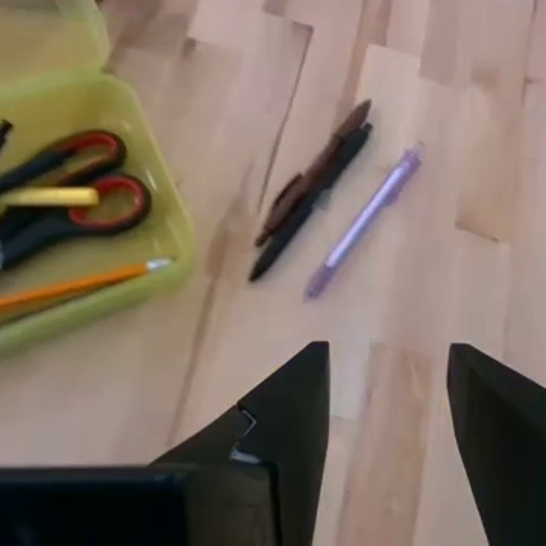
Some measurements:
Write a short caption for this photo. Pens beside an open pencil case
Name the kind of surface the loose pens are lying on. A light wooden surface
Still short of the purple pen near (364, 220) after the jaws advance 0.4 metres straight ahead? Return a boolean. false
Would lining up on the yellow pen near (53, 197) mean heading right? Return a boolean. false
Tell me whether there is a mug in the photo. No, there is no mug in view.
